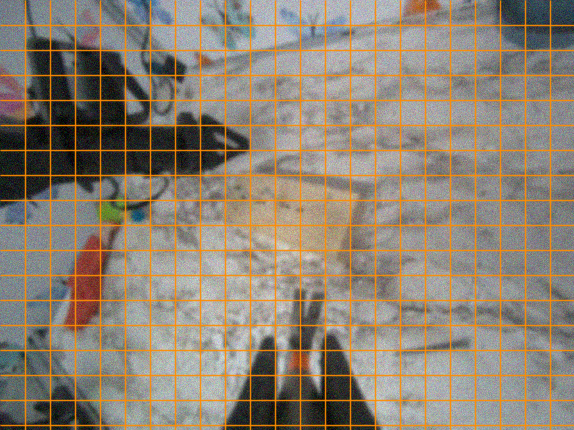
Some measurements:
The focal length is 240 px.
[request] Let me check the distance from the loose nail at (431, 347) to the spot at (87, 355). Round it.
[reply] 0.59 m
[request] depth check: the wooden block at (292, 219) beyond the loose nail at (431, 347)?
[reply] yes
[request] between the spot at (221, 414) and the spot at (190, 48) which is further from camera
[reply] I'd go with the spot at (190, 48).
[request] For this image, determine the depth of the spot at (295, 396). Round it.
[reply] The spot at (295, 396) sits about 0.07 m away.
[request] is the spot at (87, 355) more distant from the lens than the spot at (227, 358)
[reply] yes
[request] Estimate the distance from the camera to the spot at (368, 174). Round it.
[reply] It's roughly 0.33 m from the lens.
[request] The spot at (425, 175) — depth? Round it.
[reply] Depth: 0.29 m.
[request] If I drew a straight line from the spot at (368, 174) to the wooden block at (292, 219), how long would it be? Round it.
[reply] Around 0.12 m.
